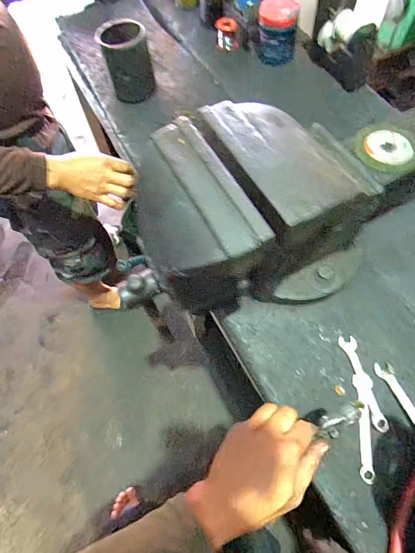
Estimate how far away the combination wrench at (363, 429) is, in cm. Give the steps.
Edge pixels: (358, 379), (368, 485)
Real span across the line of sight ≈ 15.9 cm
Span in the image = √((368 − 358)² + (485 − 379)²) = 106 px
Focal length ≈ 340 px
Depth = focal length × real span / span in the image = 340 × 15.9 / 106 = 51.0 cm
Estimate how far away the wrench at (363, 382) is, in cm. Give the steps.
Edge pixels: (342, 336), (383, 433)
Real span across the line of sight ≈ 16.4 cm
Span in the image = √((383 − 342)² + (433 − 336)²) = 105 px
Depth = focal length × real span / span in the image = 340 × 16.4 / 105 = 53.1 cm
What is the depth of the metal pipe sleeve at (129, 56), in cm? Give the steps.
Edge pixels: (115, 20), (144, 100)
Real span across the line of sight ≈ 20.7 cm
Span in the image = √((144 − 115)² + (100 − 20)²) = 85 px
Depth = focal length × real span / span in the image = 340 × 20.7 / 85 = 82.8 cm
